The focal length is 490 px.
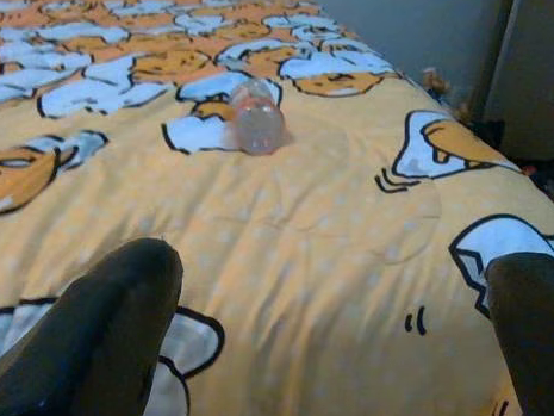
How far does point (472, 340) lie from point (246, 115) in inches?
11.66

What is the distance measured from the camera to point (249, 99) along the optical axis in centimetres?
52.8

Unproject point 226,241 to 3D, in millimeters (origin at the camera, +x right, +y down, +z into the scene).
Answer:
(-40, 27, 394)

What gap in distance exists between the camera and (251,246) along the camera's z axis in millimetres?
394

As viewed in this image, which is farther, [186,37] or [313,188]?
[186,37]

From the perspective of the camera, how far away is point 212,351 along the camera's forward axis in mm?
355

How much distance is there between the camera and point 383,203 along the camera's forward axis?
0.44 meters

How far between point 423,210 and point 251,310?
179 millimetres

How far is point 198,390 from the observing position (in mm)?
356

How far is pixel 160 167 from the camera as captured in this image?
0.47 metres

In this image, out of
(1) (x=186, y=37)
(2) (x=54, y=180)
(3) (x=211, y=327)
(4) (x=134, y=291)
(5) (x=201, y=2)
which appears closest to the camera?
(4) (x=134, y=291)

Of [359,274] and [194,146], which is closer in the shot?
[359,274]

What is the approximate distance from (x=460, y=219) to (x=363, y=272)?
0.11 m

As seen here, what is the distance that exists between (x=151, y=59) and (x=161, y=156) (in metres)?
0.39

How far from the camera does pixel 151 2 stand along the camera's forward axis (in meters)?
1.28

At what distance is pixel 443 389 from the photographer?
0.40 m

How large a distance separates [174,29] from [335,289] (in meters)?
0.83

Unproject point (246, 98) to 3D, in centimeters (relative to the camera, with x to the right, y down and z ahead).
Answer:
(-3.4, -12.0, 54.0)

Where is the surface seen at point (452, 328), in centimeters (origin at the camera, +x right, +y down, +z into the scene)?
(14.1, 9.7, 38.4)

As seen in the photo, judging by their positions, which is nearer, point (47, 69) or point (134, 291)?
point (134, 291)

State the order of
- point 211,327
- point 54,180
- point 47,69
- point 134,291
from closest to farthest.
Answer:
point 134,291 → point 211,327 → point 54,180 → point 47,69

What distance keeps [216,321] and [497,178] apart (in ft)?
1.03

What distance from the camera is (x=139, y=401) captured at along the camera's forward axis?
81 millimetres
